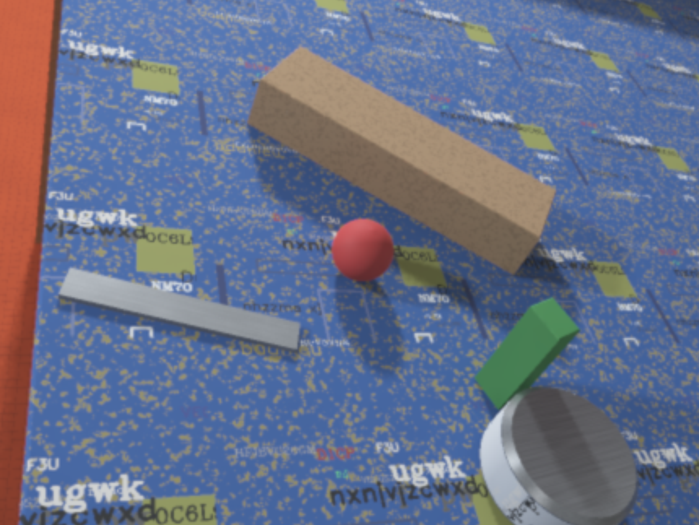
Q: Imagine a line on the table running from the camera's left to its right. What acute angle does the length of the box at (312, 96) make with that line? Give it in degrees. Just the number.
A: 24
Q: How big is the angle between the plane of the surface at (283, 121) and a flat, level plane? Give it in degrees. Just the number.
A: 90
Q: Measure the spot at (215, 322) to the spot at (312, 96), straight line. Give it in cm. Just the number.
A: 19.5
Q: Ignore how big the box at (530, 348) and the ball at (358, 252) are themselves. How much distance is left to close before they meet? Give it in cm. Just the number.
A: 8.5
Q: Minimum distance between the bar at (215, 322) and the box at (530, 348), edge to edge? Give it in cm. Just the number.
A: 11.4
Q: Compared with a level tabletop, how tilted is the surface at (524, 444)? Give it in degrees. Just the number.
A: 0
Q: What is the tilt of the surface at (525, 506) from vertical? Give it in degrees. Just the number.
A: 0
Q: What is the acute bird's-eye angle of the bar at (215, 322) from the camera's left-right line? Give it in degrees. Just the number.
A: 3
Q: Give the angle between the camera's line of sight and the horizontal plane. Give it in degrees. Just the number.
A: 44
